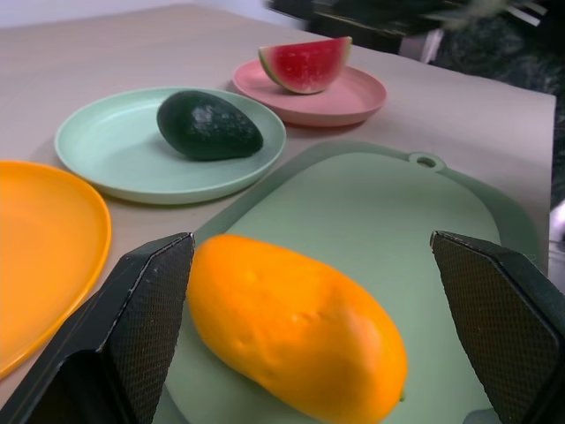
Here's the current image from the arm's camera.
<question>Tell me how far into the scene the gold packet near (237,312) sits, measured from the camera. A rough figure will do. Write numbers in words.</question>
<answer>Not visible</answer>
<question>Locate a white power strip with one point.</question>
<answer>Not visible</answer>
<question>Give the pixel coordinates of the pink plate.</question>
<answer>(353,92)</answer>
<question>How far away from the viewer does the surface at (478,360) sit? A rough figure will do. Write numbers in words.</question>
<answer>Seventy-eight millimetres</answer>
